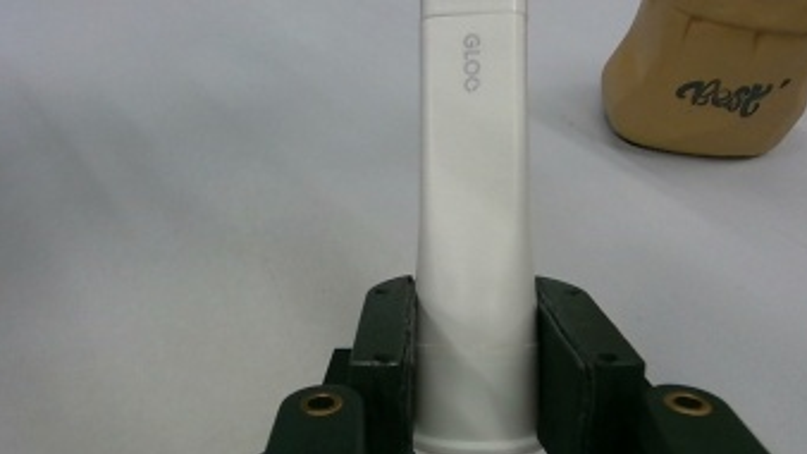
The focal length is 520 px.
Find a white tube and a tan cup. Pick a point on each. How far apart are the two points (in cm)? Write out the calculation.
White tube: pixel (473, 256), depth: about 7.7 cm
Tan cup: pixel (710, 70), depth: about 19.4 cm
Gap in the image plane: about 12.7 cm
Depth gap = 19.4 - 7.7 = 11.7 cm
Total distance = sqrt(gap in the image plane^2 + depth gap^2) = sqrt(12.7^2 + 11.7^2) = 17.3 cm
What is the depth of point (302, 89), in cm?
26.6
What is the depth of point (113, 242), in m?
0.201
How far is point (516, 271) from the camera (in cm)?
7.9
